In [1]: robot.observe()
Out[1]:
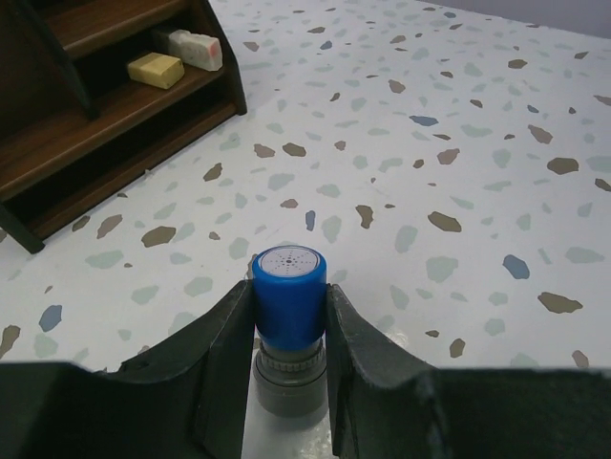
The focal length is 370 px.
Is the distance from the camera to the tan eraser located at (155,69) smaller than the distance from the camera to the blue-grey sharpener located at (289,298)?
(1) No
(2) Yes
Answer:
1
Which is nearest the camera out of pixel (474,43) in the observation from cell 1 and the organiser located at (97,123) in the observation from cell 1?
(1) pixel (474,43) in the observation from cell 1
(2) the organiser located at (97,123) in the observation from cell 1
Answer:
2
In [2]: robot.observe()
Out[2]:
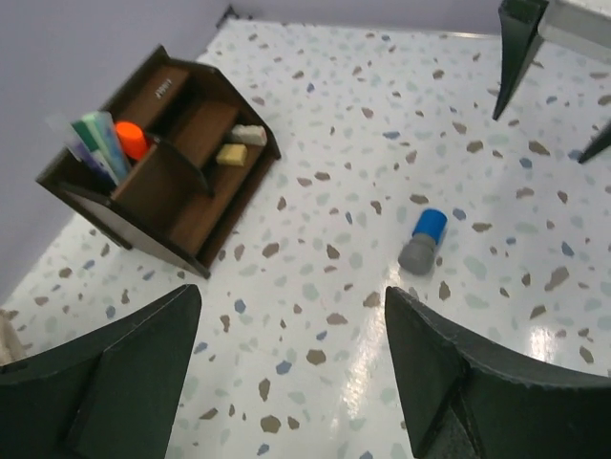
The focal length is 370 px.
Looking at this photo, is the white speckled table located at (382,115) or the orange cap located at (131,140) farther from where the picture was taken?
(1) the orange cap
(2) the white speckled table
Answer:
2
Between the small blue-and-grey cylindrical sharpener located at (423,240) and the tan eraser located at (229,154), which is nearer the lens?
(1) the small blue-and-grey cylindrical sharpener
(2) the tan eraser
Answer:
1
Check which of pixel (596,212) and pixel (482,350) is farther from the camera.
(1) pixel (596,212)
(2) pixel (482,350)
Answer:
1
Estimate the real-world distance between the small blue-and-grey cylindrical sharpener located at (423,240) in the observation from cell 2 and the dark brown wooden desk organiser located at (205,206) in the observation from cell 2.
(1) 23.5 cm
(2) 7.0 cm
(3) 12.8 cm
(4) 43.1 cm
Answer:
1
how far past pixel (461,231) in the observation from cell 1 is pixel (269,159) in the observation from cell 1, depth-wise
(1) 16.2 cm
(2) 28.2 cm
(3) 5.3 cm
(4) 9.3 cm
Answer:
3
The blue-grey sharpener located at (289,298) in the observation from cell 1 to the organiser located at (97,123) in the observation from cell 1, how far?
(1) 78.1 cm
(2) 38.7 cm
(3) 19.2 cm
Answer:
3
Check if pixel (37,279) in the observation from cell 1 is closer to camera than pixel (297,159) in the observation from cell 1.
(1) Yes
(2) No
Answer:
1
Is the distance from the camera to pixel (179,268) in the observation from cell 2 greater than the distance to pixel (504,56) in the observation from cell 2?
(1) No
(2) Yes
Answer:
2
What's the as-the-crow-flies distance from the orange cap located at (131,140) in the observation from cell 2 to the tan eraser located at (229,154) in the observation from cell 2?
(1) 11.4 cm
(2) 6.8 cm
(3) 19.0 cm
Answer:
1
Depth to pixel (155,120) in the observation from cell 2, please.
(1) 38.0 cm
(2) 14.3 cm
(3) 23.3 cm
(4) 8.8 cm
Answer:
1
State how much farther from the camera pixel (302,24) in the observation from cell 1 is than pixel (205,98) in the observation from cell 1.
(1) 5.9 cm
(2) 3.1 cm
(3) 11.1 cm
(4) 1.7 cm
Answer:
3
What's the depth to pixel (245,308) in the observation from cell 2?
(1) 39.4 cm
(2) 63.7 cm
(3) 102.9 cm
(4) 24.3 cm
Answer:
1
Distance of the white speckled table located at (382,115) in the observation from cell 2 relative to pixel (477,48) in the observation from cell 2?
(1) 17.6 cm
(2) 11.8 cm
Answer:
1
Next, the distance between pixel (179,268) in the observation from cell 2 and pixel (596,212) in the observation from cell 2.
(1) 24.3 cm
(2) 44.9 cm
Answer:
2
